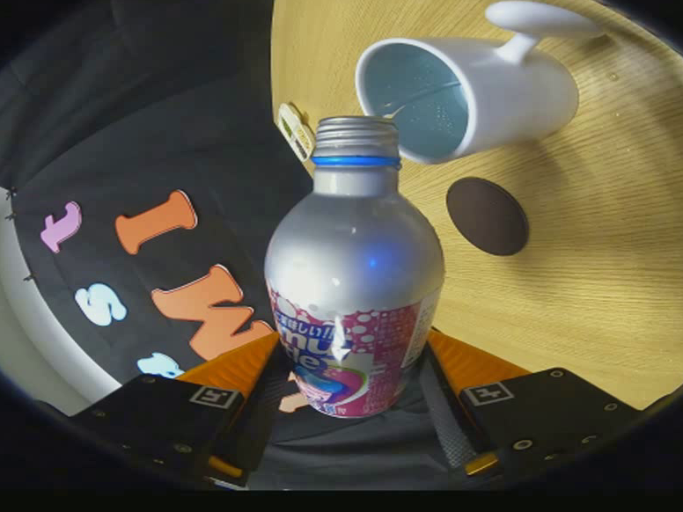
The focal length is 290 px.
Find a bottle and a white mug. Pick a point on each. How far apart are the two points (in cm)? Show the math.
Bottle: at (353, 258), depth: about 8.3 cm
White mug: at (473, 95), depth: about 7.3 cm
Difference in the image plane: about 6.8 cm
Depth difference = 8.3 - 7.3 = 1.0 cm
Total distance = sqrt(difference in the image plane^2 + depth difference^2) = sqrt(6.8^2 + 1.0^2) = 6.9 cm
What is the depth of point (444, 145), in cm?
11.5
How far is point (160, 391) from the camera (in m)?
0.067
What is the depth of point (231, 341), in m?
0.713
